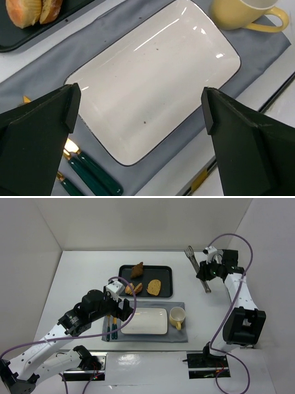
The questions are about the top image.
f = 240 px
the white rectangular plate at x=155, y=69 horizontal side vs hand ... right
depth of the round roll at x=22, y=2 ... 32 cm
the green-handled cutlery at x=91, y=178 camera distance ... 33 cm
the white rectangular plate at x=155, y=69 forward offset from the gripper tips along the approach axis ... 15 cm
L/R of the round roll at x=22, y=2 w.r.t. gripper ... left
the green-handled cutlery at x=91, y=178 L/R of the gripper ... left
